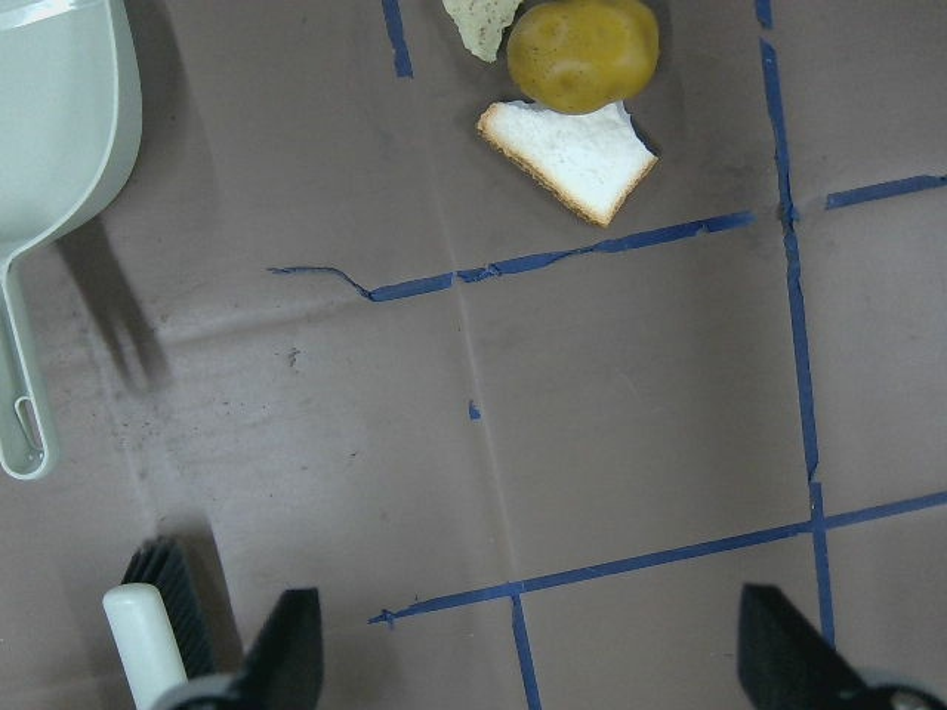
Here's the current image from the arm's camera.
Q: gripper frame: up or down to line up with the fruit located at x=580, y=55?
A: Up
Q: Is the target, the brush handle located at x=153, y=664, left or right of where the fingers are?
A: Left
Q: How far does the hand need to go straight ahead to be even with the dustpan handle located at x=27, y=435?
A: 24.7cm
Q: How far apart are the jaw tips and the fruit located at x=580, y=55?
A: 33.4cm
